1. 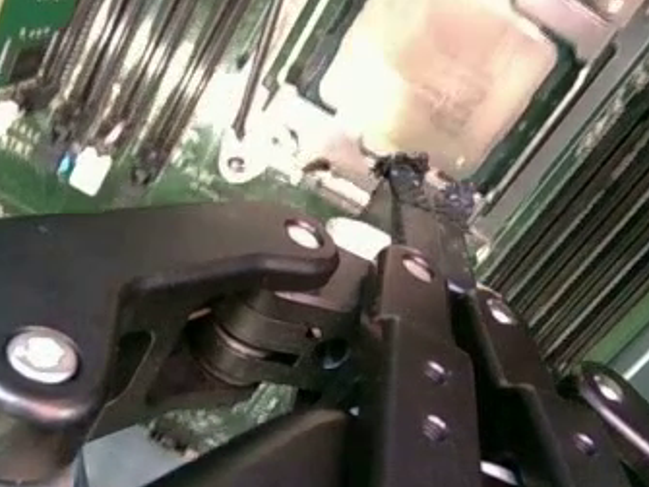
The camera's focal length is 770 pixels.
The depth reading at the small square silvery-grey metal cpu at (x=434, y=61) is seventeen centimetres.
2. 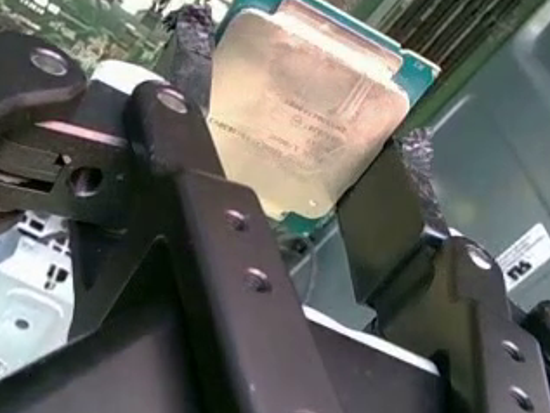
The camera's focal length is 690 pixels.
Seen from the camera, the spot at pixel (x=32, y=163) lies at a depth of ten centimetres.
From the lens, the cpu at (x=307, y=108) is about fourteen centimetres away.
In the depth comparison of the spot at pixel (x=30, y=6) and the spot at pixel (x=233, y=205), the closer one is the spot at pixel (x=233, y=205).
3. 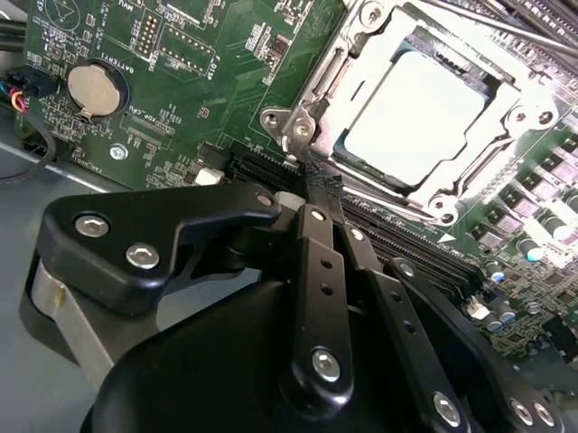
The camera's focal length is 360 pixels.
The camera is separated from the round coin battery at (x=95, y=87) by fourteen centimetres.
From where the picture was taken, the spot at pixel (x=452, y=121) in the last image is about fourteen centimetres away.
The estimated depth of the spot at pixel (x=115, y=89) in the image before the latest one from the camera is eleven centimetres.
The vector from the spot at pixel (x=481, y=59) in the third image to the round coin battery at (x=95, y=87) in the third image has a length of fifteen centimetres.
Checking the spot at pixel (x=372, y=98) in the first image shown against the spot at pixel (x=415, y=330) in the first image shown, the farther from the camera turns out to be the spot at pixel (x=372, y=98) in the first image shown.
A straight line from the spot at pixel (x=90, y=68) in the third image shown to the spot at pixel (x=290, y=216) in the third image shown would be nine centimetres long.
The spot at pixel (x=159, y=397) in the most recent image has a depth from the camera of five centimetres.
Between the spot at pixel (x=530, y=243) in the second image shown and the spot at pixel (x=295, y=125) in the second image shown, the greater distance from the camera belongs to the spot at pixel (x=530, y=243) in the second image shown.
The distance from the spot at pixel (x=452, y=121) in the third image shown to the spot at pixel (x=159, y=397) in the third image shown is thirteen centimetres.
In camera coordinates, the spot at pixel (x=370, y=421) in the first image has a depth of eight centimetres.
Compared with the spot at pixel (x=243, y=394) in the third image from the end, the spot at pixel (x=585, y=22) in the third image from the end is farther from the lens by six centimetres.
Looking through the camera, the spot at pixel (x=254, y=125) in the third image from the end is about nineteen centimetres away.
